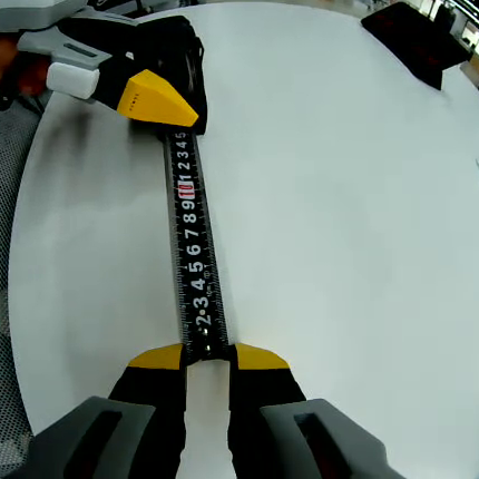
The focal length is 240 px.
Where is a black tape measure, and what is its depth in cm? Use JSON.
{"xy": [204, 336], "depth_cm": 10.6}
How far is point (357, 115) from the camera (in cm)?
17.5
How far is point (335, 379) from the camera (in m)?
0.110
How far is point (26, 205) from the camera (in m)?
0.173
